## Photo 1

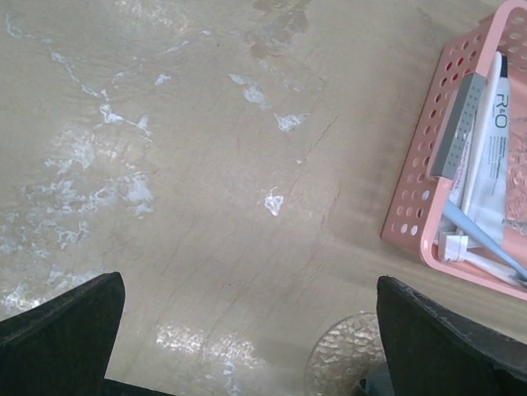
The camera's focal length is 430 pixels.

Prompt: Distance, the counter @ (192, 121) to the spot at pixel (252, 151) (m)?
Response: 0.054

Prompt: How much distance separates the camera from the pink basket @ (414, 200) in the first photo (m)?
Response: 0.351

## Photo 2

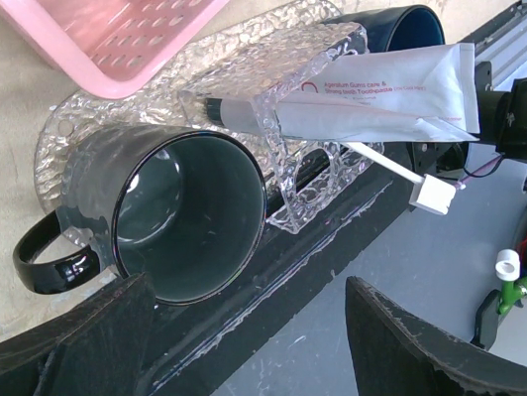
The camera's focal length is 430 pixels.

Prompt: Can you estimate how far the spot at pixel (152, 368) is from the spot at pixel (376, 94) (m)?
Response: 0.252

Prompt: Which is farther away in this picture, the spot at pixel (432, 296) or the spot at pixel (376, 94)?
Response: spot at pixel (432, 296)

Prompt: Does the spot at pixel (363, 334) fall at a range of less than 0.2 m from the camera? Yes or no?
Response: Yes

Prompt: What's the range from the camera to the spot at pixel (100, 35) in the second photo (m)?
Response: 0.251

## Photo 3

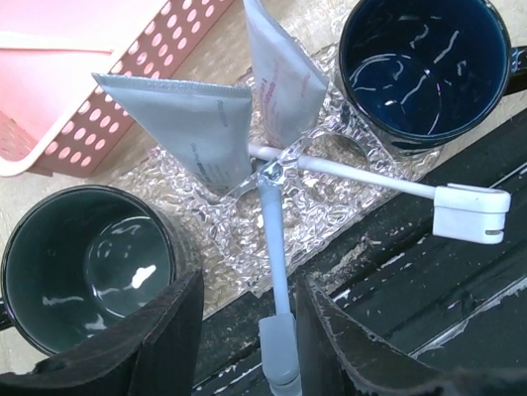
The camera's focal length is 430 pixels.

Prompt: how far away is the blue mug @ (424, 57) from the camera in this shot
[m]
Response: 0.274

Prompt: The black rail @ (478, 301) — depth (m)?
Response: 0.284

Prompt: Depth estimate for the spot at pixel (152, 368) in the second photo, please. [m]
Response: 0.322

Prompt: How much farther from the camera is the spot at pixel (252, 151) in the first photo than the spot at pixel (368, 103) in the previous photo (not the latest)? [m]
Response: 0.103

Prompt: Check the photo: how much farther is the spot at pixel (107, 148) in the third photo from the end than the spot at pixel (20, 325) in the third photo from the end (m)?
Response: 0.236

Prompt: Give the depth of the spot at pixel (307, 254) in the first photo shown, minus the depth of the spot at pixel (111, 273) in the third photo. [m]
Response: 0.080

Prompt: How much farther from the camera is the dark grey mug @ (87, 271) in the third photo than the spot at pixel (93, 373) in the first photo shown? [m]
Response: 0.168

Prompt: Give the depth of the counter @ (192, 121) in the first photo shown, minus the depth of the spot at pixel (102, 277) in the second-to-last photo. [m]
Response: 0.060

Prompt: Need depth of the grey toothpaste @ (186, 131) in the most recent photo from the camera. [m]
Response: 0.165

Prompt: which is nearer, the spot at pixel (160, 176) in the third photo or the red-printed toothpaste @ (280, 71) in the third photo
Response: red-printed toothpaste @ (280, 71) in the third photo

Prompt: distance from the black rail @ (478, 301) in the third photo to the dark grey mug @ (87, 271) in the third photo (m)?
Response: 0.267

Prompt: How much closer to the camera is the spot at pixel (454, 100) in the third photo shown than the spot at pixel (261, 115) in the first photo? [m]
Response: 0.094

